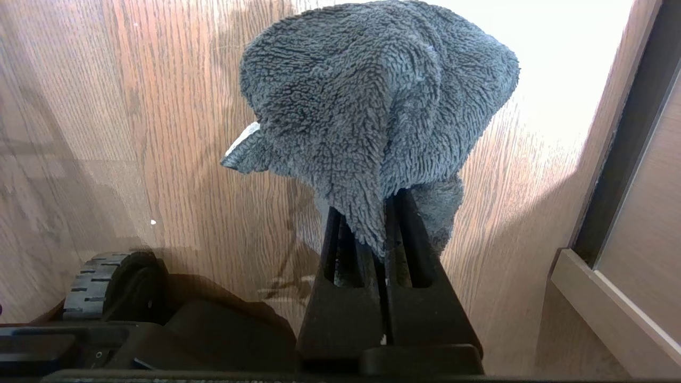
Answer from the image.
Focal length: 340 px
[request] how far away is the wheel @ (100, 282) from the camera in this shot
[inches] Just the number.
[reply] 16.7
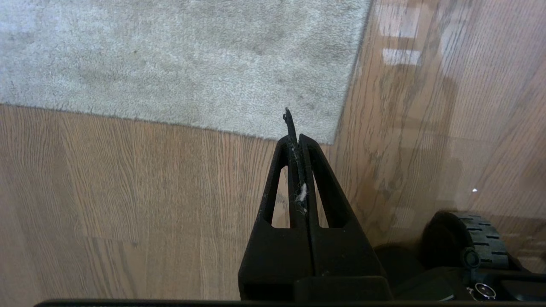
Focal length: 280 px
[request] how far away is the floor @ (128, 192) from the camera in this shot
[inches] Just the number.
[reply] 21.6
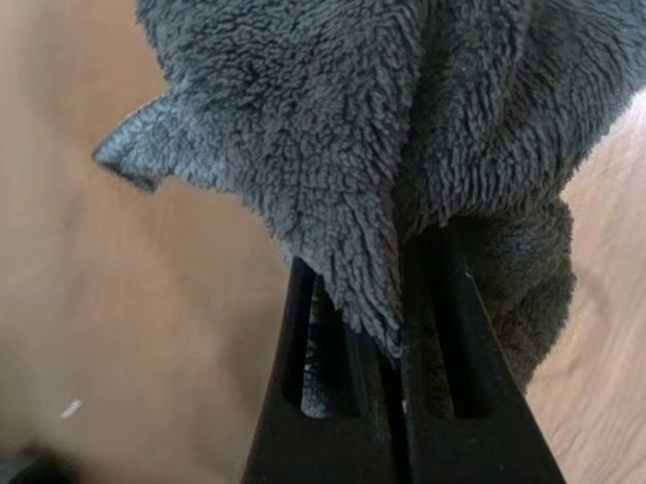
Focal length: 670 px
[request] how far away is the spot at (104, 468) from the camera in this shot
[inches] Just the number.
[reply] 21.8
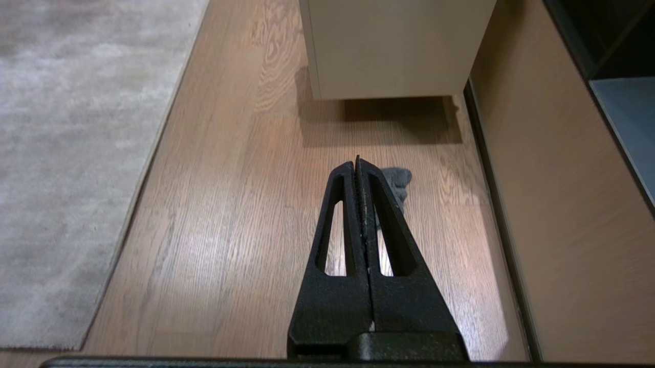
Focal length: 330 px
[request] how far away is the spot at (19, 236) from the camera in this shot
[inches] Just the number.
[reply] 32.8
